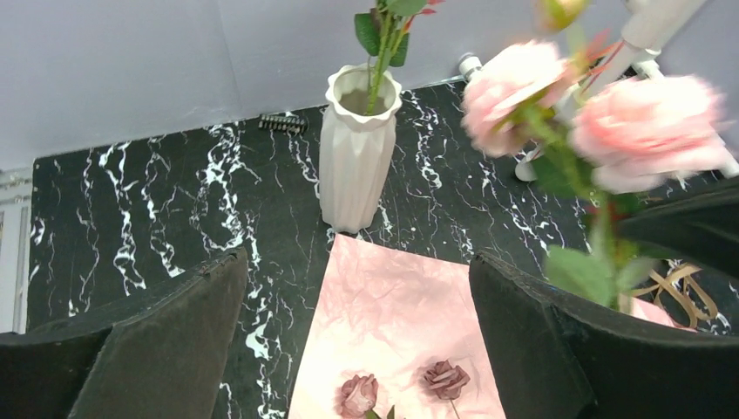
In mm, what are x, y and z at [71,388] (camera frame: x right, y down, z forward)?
(-47, 28, 60)

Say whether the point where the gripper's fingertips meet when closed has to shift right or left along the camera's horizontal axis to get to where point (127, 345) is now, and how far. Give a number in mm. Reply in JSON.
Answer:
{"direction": "left", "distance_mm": 45}

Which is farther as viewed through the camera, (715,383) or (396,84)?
(396,84)

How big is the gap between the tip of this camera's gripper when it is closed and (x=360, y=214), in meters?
0.34

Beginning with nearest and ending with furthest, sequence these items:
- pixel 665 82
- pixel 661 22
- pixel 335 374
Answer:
pixel 665 82 < pixel 661 22 < pixel 335 374

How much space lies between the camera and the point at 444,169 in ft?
1.98

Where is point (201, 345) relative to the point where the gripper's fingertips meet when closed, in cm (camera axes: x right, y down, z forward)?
(-4.4, 2.0, -4.2)

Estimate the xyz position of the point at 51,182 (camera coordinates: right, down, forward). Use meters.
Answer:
(-0.443, -0.044, 0.530)

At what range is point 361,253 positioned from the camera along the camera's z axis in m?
0.52

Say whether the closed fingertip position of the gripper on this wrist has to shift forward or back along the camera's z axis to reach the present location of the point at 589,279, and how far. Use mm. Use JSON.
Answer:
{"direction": "forward", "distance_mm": 89}

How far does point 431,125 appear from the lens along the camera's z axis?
0.64m

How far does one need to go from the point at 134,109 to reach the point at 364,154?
1.232 ft

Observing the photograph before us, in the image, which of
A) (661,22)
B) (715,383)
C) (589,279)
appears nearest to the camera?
(715,383)

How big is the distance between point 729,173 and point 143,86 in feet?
3.07

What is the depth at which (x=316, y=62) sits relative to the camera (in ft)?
1.84

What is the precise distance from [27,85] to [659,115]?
63.2 cm

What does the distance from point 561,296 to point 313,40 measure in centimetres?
51.7

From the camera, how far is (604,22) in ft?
2.27

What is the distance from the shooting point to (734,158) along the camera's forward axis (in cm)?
63.7

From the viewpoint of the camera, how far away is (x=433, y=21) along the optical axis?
1.899 ft

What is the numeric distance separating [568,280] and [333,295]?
0.31 meters

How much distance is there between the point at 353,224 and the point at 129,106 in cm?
35.6

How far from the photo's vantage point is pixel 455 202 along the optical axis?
1.902ft

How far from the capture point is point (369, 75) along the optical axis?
35.5 centimetres

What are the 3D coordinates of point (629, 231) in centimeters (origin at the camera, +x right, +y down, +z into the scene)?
(16.6, 1.2, 23.1)

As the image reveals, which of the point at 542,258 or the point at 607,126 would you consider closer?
the point at 607,126

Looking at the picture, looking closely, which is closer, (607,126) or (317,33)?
(607,126)
